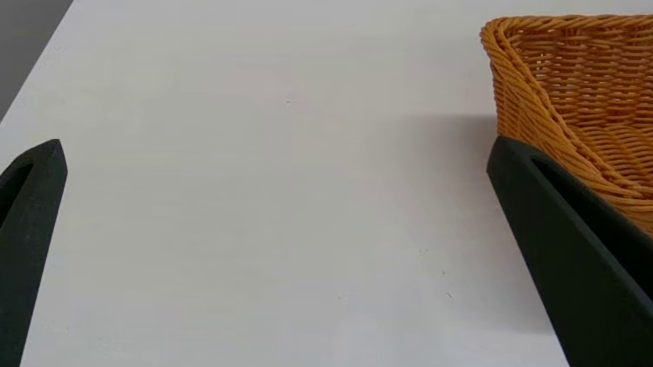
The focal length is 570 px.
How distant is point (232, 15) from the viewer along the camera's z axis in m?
0.561

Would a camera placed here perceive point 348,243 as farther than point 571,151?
Yes

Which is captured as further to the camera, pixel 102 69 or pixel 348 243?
pixel 102 69

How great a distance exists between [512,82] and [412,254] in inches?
4.90

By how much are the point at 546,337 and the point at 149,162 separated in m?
0.278

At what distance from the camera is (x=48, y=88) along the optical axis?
43.9 centimetres

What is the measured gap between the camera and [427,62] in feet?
1.775

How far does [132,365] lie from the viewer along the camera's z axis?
28.6 centimetres

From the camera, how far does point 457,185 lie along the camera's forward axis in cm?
42.5

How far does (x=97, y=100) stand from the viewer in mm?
436

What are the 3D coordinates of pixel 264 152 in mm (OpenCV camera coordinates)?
(-48, -23, 421)

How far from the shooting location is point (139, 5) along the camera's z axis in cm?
55.3

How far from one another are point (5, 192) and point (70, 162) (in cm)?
32.1

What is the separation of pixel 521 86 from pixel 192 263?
0.746 feet

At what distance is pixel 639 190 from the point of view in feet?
0.998

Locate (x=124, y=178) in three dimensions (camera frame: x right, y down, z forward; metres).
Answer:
(-0.142, -0.003, 0.380)

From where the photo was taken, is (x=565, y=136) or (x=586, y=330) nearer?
(x=586, y=330)

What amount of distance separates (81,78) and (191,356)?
27.7 centimetres

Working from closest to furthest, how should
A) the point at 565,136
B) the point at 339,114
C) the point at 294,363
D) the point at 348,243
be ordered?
the point at 294,363, the point at 565,136, the point at 348,243, the point at 339,114

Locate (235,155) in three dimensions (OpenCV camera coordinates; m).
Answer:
(-0.069, -0.021, 0.415)

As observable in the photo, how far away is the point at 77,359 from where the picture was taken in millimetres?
283

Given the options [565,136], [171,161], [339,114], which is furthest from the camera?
[339,114]

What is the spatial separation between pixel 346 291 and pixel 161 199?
13.8 cm
